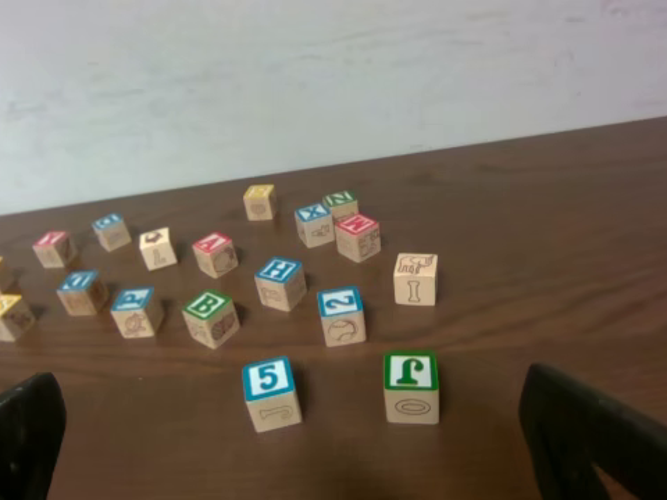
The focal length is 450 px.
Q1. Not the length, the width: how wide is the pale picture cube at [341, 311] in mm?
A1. Approx. 30 mm.

